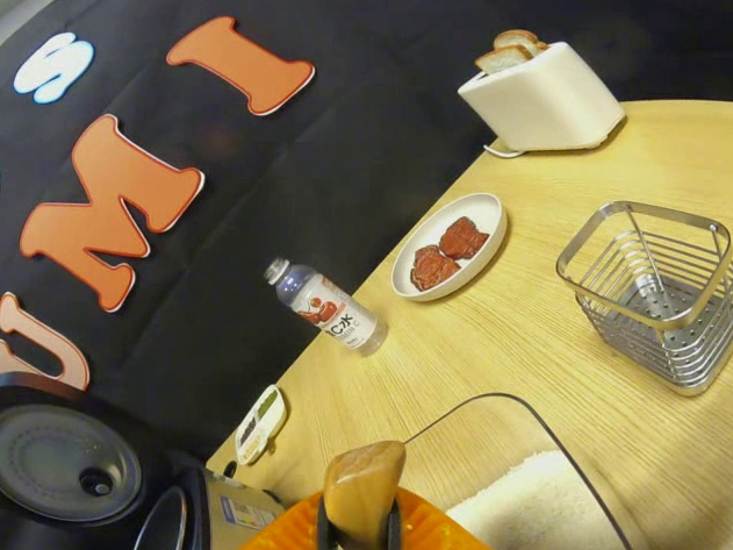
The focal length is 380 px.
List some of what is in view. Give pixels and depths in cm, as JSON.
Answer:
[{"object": "chopstick holder", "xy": [654, 290], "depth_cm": 22.0}, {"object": "wooden spoon", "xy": [363, 492], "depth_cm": 9.8}]

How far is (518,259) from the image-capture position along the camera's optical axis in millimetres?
422

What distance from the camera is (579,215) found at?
0.382 meters

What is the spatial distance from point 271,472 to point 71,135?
0.841 m

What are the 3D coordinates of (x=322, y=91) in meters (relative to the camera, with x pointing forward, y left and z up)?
(0.659, 0.083, 0.421)

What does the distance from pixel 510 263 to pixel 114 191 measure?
2.326 ft

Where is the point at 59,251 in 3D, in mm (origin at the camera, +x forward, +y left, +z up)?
(583, 635, 86)

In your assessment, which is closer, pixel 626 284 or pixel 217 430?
pixel 626 284

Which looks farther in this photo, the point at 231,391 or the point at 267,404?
the point at 231,391

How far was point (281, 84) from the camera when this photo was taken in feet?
2.079

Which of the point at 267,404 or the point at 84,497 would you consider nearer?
the point at 84,497

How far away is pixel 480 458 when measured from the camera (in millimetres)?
258

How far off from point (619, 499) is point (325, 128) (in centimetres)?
75.6

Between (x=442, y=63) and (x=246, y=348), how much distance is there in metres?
0.836

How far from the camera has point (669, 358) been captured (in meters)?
0.159

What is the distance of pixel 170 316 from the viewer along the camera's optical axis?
0.697 meters

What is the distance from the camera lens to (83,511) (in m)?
0.250

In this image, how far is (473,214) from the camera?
0.565m
